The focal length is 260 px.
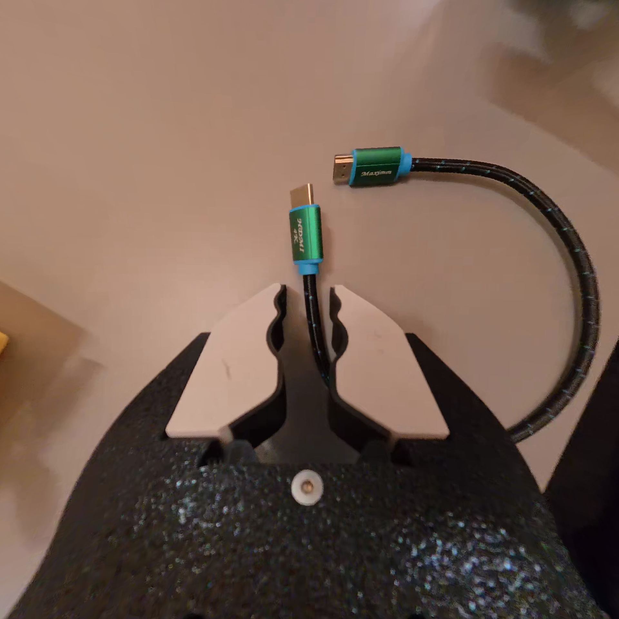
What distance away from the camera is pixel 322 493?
49 millimetres

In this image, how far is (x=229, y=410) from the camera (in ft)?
0.220

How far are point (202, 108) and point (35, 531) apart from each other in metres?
0.240

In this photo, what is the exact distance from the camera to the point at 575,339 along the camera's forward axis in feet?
0.503

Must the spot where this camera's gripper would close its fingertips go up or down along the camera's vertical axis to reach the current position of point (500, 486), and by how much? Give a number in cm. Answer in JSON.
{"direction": "down", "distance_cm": 4.7}

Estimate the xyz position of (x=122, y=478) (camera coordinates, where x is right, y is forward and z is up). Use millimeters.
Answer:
(-39, 54, -35)

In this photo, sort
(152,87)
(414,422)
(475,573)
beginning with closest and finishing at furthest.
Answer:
(475,573)
(414,422)
(152,87)

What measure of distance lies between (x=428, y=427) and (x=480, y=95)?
20.5 cm

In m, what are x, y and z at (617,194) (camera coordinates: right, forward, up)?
(0.191, 0.162, 0.071)

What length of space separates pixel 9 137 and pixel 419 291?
0.805 feet

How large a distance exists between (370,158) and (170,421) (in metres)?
0.146

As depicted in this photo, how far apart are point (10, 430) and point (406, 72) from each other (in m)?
0.298

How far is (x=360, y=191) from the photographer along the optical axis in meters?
0.154

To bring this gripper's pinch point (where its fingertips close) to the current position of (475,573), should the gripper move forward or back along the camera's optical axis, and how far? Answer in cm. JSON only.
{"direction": "back", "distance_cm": 10.4}

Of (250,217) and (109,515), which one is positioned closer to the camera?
(109,515)

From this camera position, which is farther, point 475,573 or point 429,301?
point 429,301

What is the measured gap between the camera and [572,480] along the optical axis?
17.4 cm

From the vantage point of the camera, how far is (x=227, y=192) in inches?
5.87

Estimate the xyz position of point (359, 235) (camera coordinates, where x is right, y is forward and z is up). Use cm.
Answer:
(2.9, 15.2, 4.3)

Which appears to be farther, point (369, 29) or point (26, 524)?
point (369, 29)

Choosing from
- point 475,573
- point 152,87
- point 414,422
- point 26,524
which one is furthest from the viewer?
point 152,87

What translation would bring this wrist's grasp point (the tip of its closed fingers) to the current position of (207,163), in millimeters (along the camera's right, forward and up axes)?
(-58, 6, 73)

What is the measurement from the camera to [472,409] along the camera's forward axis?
0.223 ft

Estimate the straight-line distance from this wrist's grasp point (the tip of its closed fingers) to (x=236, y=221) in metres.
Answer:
0.057

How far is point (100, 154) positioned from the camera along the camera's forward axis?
146 mm

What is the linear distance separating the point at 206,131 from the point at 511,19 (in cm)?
20.7

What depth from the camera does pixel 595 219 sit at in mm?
160
